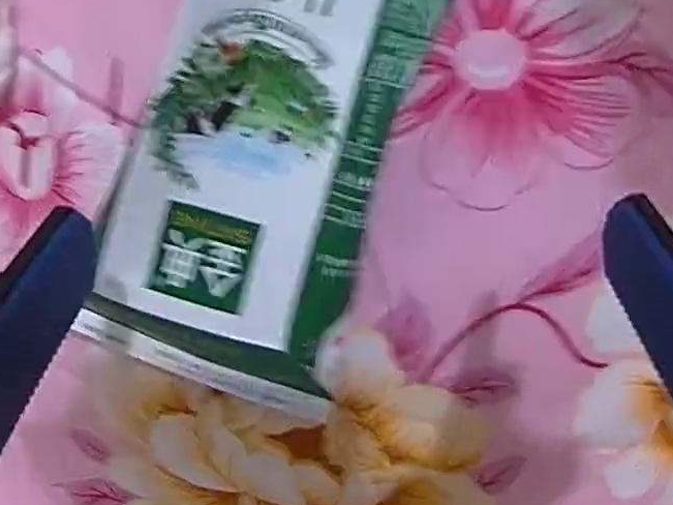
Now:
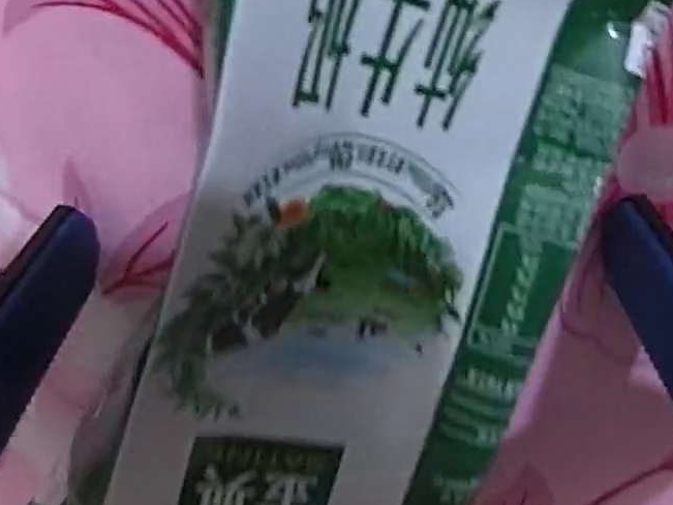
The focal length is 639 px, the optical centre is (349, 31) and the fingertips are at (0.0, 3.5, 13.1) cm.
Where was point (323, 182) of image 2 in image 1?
[250, 36]
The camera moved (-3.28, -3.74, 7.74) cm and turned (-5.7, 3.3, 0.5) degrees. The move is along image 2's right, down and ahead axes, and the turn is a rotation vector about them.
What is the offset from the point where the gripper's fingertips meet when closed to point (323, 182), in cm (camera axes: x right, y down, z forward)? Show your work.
Same point in image 1: (250, 36)
Lens distortion: small
With the camera's turn undone = (250, 36) rotated by (5.7, -3.3, -0.5) degrees = (211, -27)
Shift in y = -27 - 182 = -209 px
Pixels from centre = -27 - 31 = -58 px
Depth = (focal length · move down - pixels from centre · move ahead) / shift = (639 · (-3.74) - (-58) · 7.74) / (-209) = (-2389.86 - (-448.92)) / (-209) = -1940.94 / (-209) = 9.3 cm
Right of the camera = (x - centre x) · depth / focal length = (323 - 349) · 9.3 / 639 = -0.4 cm
Down from the camera = (y - centre y) · depth / focal length = (182 - 31) · 9.3 / 639 = 2.2 cm
From the fingertips = (right, down, depth) - fingertips = (-0.4, 2.2, 9.3) - (0.0, 3.5, 13.1) = (-0.4, -1.3, -3.8) cm
Between the fingers? no
